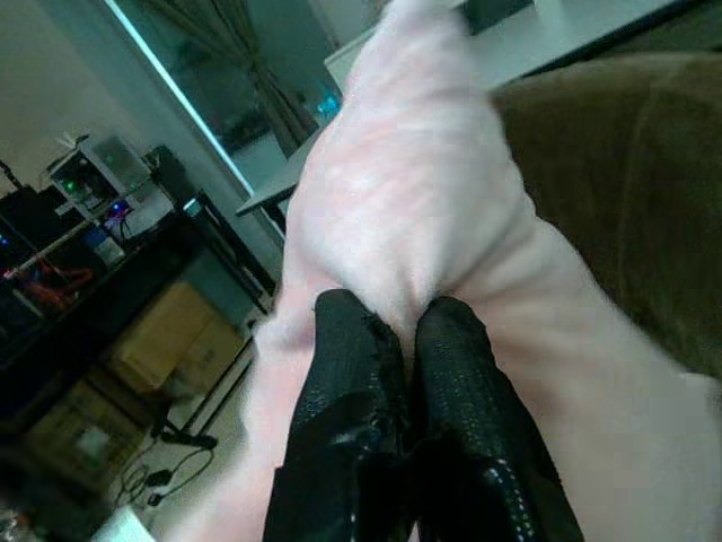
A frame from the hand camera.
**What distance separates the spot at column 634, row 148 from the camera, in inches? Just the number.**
21.2

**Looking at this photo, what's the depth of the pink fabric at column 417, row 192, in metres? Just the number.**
0.104

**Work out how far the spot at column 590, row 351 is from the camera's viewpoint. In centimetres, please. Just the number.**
11.3

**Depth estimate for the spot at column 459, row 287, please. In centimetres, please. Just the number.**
10.0

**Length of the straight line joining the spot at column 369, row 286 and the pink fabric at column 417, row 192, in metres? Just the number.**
0.029

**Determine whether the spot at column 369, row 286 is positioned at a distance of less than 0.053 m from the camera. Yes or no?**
No

